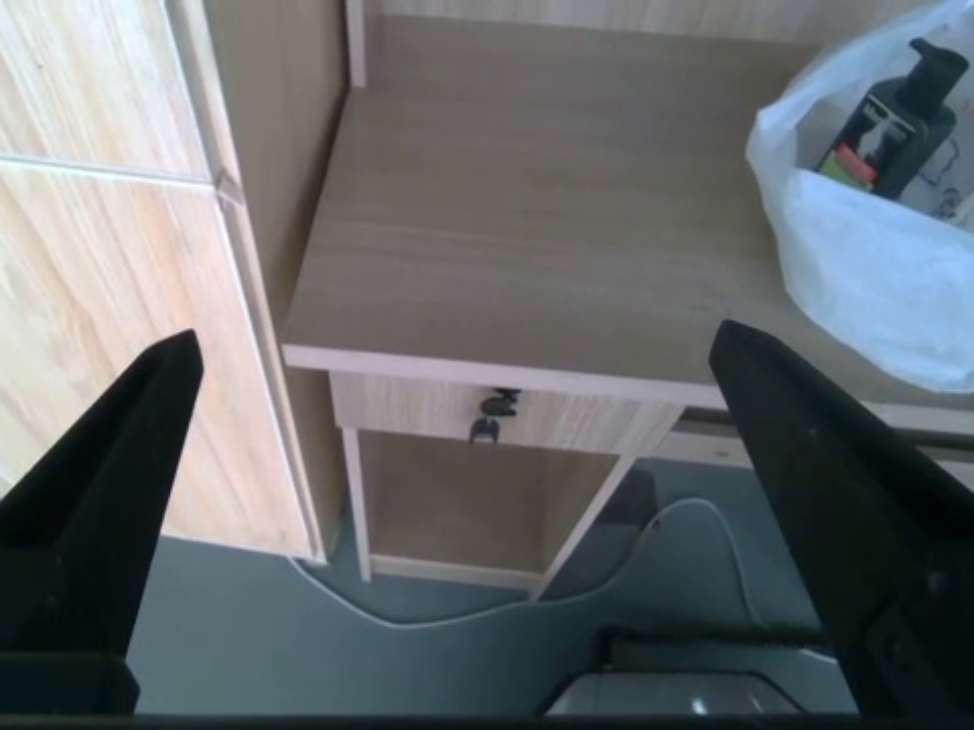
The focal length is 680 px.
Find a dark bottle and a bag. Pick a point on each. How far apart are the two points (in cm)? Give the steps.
Dark bottle: pixel (899, 124), depth ≈ 51.6 cm
Bag: pixel (908, 286), depth ≈ 44.1 cm
Difference in the image plane ≈ 14.6 cm
Depth difference = 51.6 − 44.1 = 7.5 cm
Distance = √(difference in the image plane² + depth difference²) = √(14.6² + 7.5²) = 16.4 cm
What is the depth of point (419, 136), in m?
0.640
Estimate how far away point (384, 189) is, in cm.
59.8
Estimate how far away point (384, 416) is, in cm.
60.4
